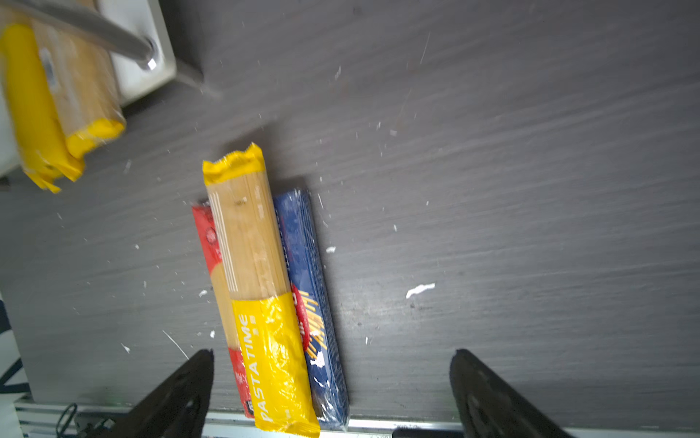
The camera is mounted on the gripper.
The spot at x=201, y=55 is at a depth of 12.9 inches.
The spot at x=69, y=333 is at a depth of 18.8 inches.
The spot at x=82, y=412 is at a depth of 19.2 inches.
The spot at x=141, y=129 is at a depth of 14.5 inches.
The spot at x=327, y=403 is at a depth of 11.6 inches.
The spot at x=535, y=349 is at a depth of 10.2 inches.
